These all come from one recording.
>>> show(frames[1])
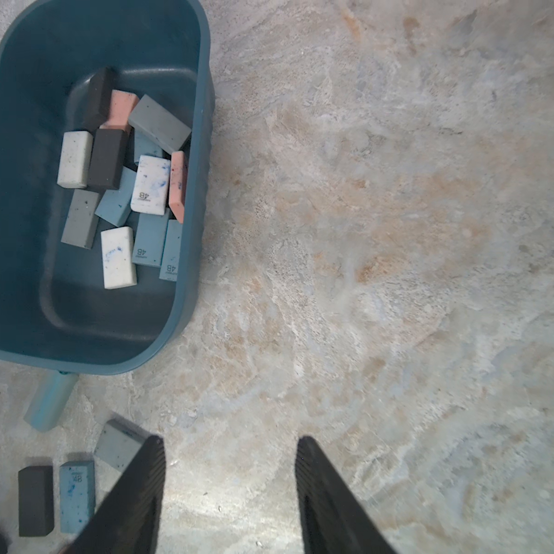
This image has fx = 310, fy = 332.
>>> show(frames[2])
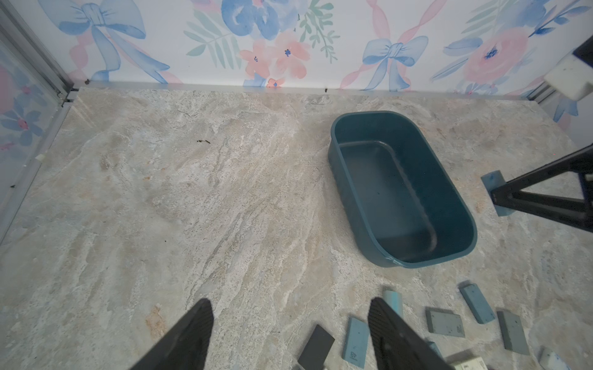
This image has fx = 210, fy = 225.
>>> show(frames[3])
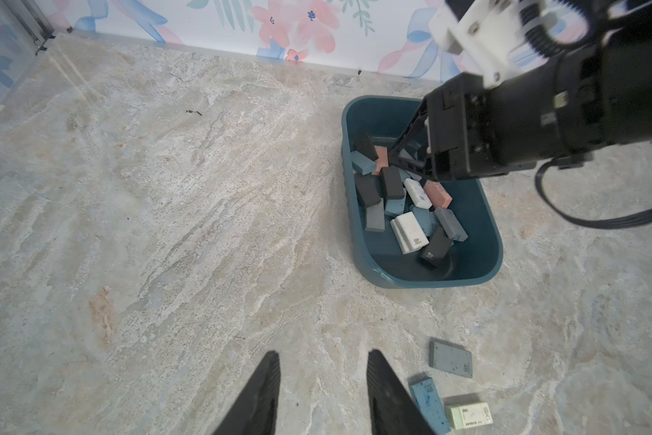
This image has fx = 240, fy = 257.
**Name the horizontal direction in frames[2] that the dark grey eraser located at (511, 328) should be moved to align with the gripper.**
left

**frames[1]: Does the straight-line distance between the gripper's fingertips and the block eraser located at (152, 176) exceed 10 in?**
no

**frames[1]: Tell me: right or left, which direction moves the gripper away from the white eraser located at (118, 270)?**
right

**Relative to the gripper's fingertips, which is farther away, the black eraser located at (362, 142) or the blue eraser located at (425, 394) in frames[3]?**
the black eraser

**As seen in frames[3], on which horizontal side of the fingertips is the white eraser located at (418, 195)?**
right

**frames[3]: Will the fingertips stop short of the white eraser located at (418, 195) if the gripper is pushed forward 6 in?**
yes

